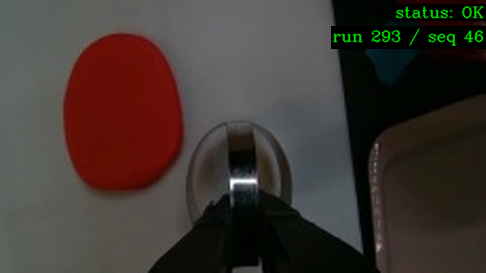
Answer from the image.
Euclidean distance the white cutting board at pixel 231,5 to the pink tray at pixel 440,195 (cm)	18.0
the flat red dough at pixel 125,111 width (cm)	7.9
